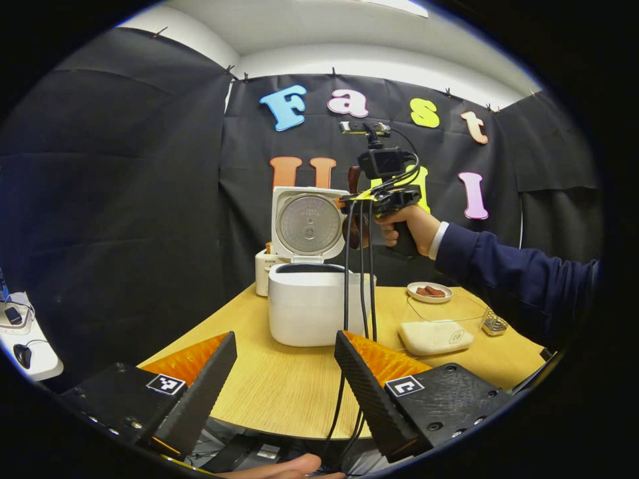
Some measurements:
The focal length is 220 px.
Input: What's the camera's distance to the spot at 439,230 in cm? Number only.
Output: 30
Input: Check whether the distance from the camera to the spot at 444,189 exceeds 40 centimeters. (yes/no)
Output: Yes.
Input: Give the range difference of the spot at 320,123 relative to the spot at 130,298. [cm] Number only.
Output: 43
